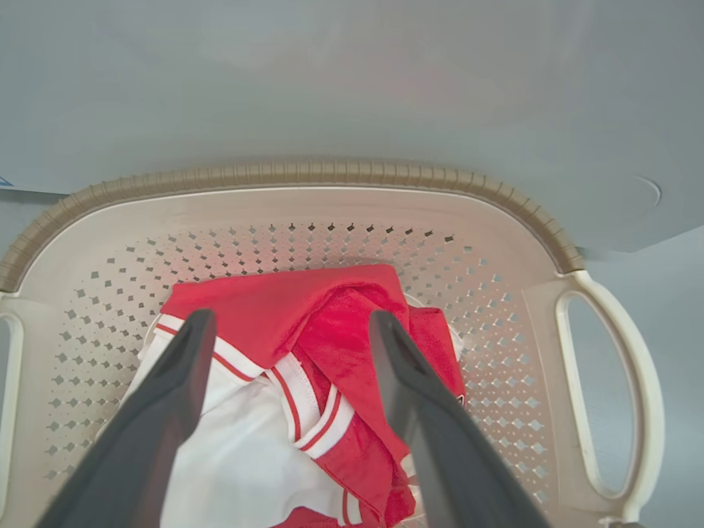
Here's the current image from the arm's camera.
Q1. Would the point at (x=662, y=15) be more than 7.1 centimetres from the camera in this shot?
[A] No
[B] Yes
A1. B

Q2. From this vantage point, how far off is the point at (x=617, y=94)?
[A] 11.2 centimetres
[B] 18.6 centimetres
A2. B

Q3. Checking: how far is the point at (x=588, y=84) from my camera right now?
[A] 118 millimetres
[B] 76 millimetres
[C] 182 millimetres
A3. C

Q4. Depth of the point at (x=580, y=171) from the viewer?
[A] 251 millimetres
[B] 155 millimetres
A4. A

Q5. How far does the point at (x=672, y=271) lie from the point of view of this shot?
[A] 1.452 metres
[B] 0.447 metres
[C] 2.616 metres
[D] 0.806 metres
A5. B

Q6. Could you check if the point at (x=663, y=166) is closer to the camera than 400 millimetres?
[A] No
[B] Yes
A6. B

